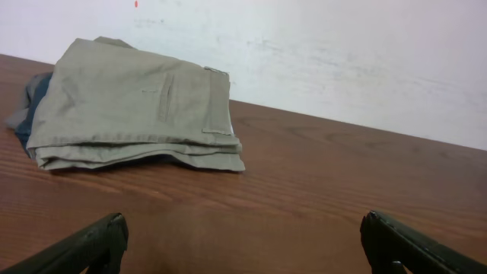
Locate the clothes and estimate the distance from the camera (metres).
(130, 103), 0.341 meters

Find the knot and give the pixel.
The camera can't see the knot from here.

